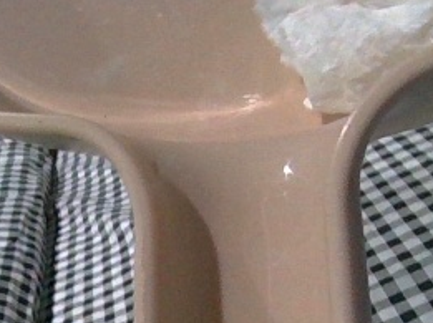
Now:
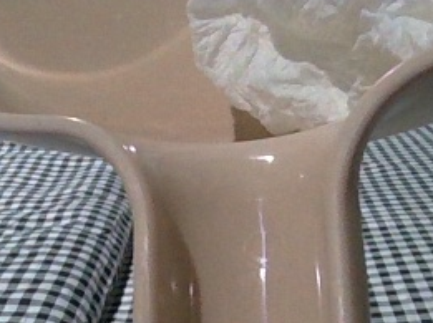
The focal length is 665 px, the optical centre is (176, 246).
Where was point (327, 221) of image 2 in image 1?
moved
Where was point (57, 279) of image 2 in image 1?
out of view
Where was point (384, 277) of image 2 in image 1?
hidden
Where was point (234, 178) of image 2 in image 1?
moved
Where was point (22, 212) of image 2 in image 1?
out of view
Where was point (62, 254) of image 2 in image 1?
out of view
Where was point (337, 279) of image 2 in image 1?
moved
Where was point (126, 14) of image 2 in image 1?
out of view
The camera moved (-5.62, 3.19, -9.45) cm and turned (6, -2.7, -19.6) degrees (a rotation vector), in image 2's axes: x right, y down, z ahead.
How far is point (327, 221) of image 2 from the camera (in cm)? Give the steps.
In image 1: it moved, so can't triangulate
Depth by eye ≈ 8.2 cm
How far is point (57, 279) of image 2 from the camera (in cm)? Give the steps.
In image 1: out of view, so can't triangulate
Depth by eye ≈ 65.0 cm
